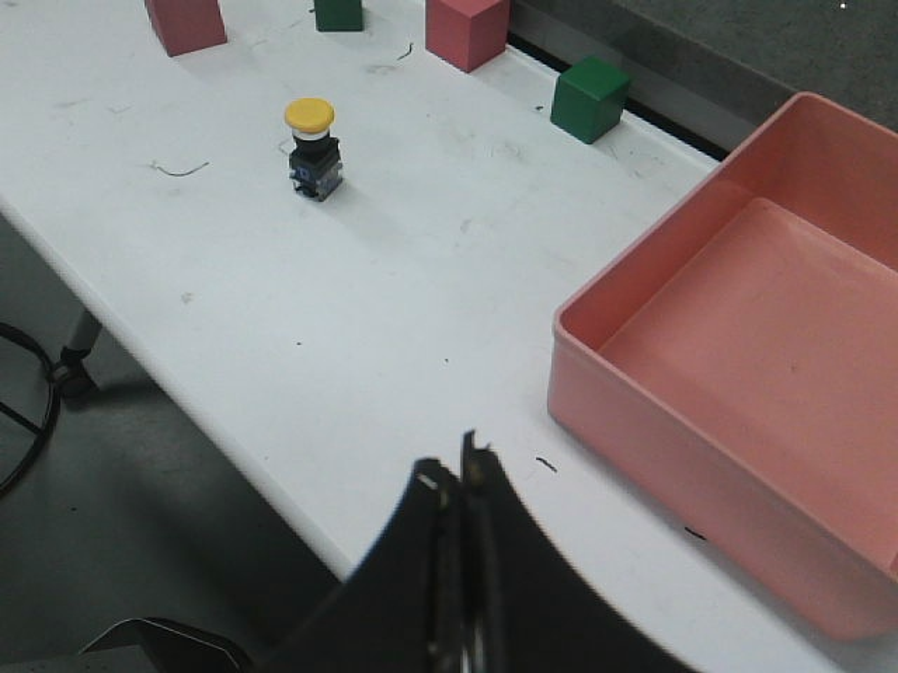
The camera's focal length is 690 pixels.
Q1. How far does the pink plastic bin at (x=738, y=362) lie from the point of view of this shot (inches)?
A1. Judging by eye, the pink plastic bin at (x=738, y=362) is 19.5 in from the camera.

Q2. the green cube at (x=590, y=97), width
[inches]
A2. The green cube at (x=590, y=97) has a width of 2.6 in.

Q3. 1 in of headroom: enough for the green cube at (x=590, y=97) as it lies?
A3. No.

